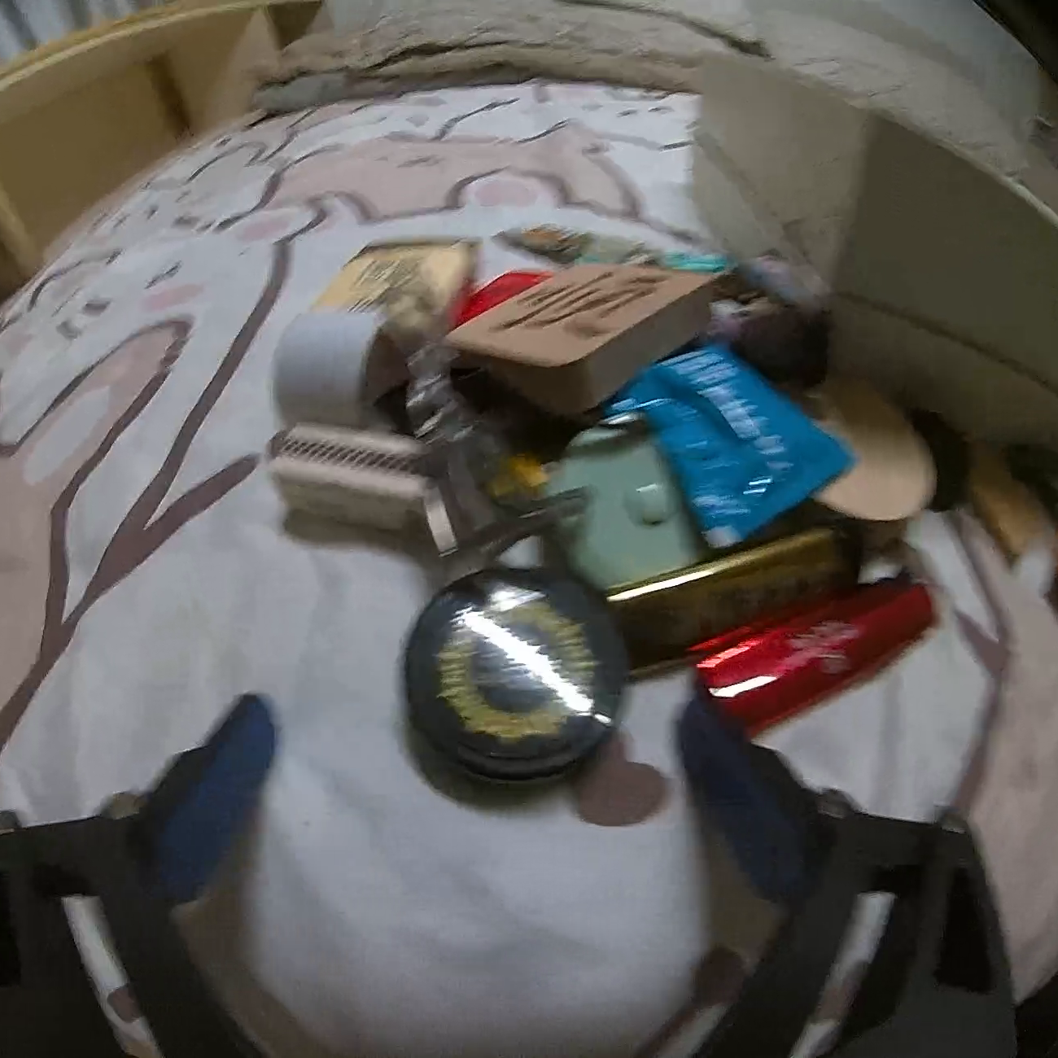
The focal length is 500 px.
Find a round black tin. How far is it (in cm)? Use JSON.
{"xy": [518, 672], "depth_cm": 9.7}
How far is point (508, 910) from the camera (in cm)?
8.8
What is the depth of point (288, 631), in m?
0.124
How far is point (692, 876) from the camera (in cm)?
8.7
